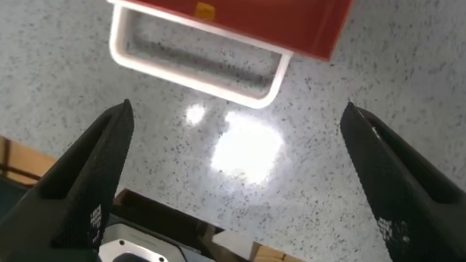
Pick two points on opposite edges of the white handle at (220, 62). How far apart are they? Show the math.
Physical size ≈ 14.7 cm
Edges: (111, 28), (281, 82)
Apparent size = √((281 - 111)² + (82 - 28)²) = 178 px
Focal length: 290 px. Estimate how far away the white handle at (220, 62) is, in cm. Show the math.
Distance from the camera = focal length × physical size / apparent size = 290 × 14.7 / 178 = 23.9 cm
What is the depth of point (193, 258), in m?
0.40
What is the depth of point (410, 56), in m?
0.24
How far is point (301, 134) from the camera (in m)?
0.28
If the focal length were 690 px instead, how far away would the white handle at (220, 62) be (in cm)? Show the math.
Distance from the camera = focal length × physical size / apparent size = 690 × 14.7 / 178 = 57.0 cm
